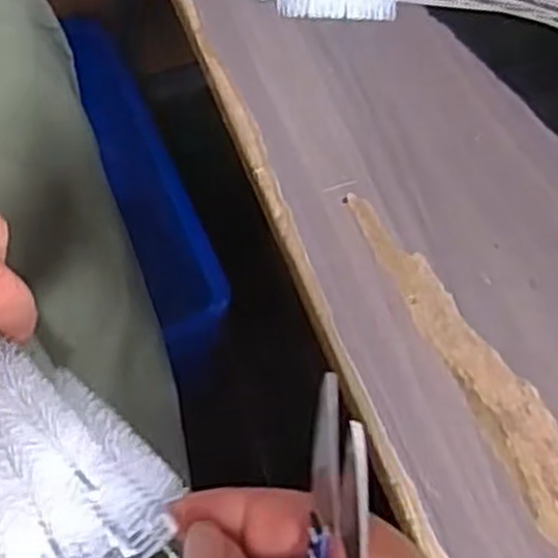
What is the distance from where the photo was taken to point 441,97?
379mm

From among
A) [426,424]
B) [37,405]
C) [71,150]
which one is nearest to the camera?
[37,405]

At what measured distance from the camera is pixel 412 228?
35.1cm

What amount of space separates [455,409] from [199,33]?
0.211 metres

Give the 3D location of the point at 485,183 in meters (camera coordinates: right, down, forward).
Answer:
(0.091, -0.043, 0.361)

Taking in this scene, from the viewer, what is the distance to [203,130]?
109.7 cm

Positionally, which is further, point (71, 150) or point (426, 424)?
point (71, 150)

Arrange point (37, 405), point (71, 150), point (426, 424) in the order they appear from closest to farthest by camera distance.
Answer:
point (37, 405)
point (426, 424)
point (71, 150)

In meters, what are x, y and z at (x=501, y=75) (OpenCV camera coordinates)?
(0.107, -0.098, 0.388)

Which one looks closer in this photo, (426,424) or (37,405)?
(37,405)

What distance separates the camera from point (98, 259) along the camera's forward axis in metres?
0.482

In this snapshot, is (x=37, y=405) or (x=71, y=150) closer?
(x=37, y=405)

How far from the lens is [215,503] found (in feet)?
0.758

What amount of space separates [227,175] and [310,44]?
0.678 meters

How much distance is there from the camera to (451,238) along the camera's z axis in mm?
349

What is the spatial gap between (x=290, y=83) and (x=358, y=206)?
0.236 ft

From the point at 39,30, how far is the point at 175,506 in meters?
0.315

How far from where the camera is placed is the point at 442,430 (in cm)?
31.5

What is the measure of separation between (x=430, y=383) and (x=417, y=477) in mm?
36

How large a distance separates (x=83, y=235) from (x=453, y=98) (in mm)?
223

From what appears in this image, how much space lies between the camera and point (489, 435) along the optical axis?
316 millimetres

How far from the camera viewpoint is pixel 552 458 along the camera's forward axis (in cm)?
31.4

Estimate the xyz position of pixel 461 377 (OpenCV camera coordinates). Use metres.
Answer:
(0.070, 0.037, 0.325)
